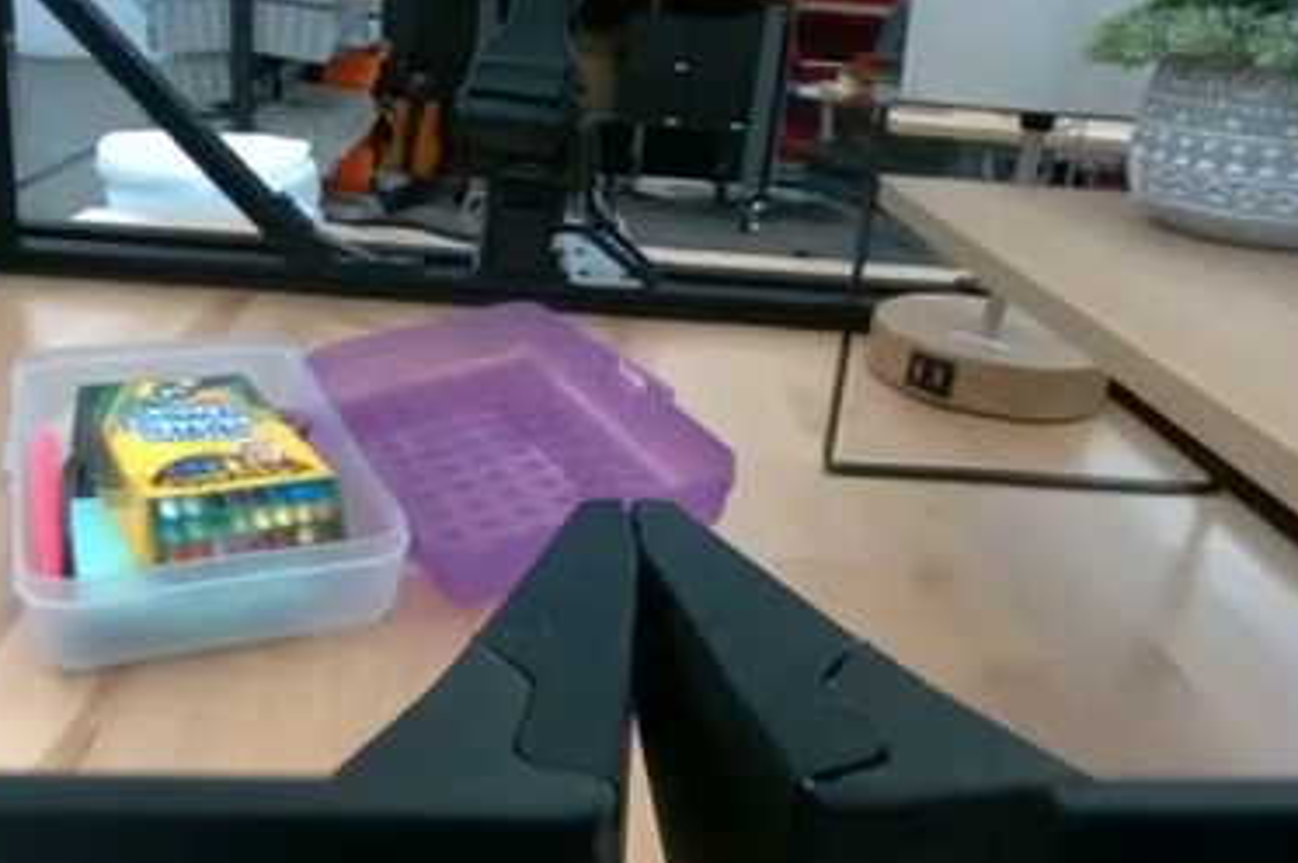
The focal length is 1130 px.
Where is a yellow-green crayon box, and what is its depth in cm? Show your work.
Position in the image: (217, 485)
Edges: (96, 481), (316, 449)
Apparent size = √((316 - 96)² + (481 - 449)²) = 222 px
Physical size ≈ 8.1 cm
Distance from the camera = focal length × physical size / apparent size = 1130 × 8.1 / 222 = 41.2 cm
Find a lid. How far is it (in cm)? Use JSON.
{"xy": [127, 158], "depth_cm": 222.2}
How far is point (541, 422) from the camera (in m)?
0.56
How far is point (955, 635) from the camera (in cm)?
42.1
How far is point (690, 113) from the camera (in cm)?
377.9
